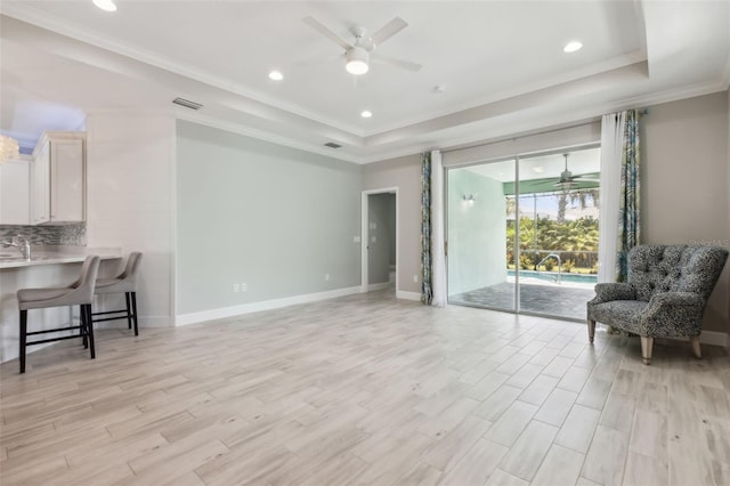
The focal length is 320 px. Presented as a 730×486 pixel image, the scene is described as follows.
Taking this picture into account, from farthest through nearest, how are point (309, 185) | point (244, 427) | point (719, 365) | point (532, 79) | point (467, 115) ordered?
point (309, 185), point (467, 115), point (532, 79), point (719, 365), point (244, 427)

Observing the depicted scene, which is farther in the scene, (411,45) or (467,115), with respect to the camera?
(467,115)

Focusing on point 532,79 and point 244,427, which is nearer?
point 244,427

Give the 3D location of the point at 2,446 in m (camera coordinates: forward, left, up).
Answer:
(1.87, 2.09, -1.17)

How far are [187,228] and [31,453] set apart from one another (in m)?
3.15

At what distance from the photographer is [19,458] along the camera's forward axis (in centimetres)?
176

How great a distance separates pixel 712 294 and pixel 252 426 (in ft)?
16.0

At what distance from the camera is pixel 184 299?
4520 millimetres

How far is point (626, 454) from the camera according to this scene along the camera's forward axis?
1767mm

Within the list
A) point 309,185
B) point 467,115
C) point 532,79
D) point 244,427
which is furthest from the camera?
point 309,185

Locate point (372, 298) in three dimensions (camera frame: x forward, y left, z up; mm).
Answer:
(6465, -148, -1105)

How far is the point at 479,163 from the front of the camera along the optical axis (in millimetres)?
5535

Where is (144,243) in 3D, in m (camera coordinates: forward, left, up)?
(4.39, 3.00, -0.01)

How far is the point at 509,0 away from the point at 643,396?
3.32 meters

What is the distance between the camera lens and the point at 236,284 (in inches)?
200

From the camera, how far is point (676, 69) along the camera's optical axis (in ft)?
10.9

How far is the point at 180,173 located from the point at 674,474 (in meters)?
5.45

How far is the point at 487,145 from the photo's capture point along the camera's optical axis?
5.39 m

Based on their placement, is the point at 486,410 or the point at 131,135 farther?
the point at 131,135

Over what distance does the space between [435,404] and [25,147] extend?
8.37 metres

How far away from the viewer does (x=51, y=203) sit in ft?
14.9

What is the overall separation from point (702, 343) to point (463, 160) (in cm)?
388

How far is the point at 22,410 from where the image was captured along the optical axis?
227 cm
